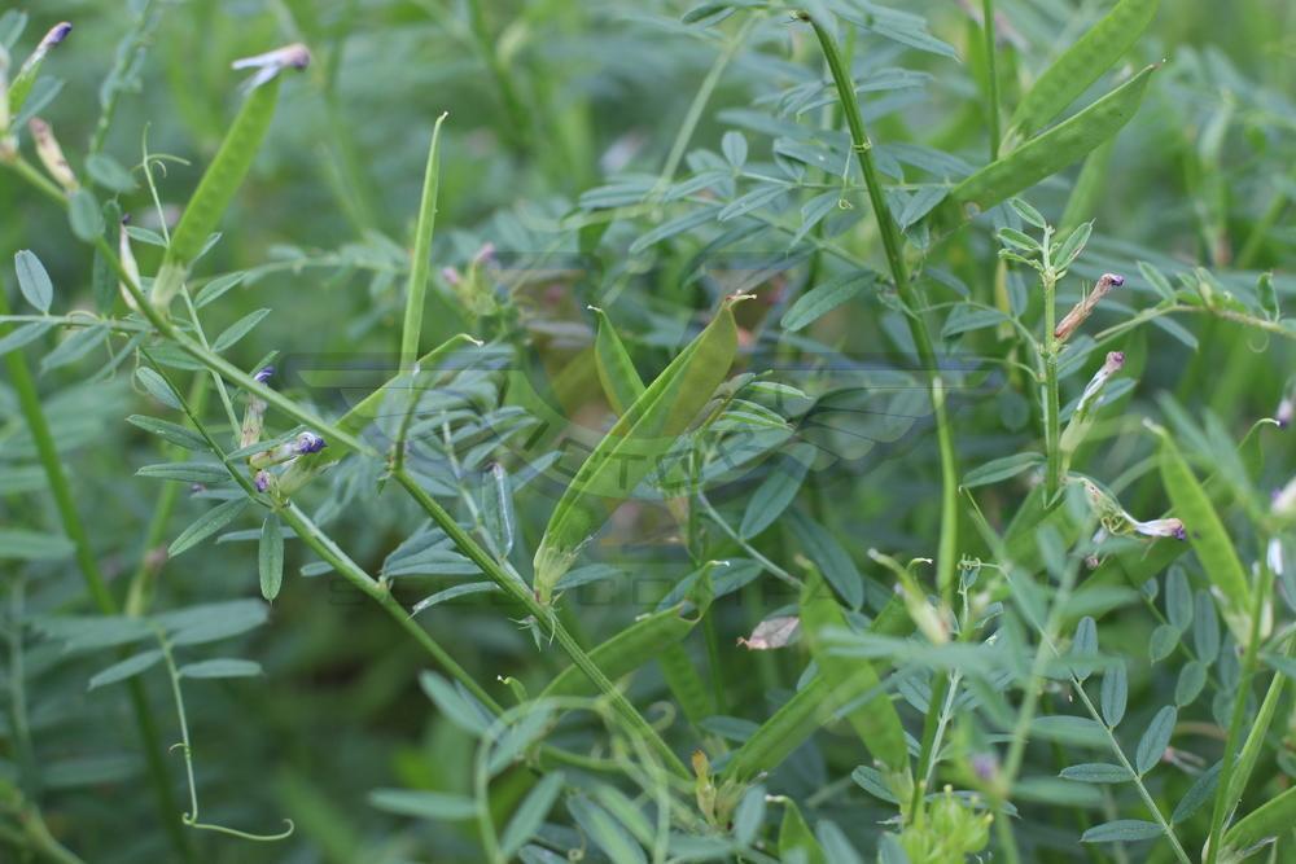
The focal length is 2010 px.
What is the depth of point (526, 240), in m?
0.402
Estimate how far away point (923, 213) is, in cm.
32.6
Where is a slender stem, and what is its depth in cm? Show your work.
Pixel: (910, 316)
Endpoints: (813, 18), (929, 757)
Apparent size = sqrt((929 - 813)^2 + (757 - 18)^2) = 748 px
Physical size: about 11.8 cm
Depth = focal length * physical size / apparent size = 2010 * 11.8 / 748 = 31.7 cm
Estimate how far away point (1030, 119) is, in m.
0.329
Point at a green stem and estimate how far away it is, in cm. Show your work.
Pixel: (415, 495)
Endpoints: (11, 163), (690, 775)
Apparent size = sqrt((690 - 11)^2 + (775 - 163)^2) = 914 px
Physical size: about 13.0 cm
Depth = focal length * physical size / apparent size = 2010 * 13.0 / 914 = 28.6 cm
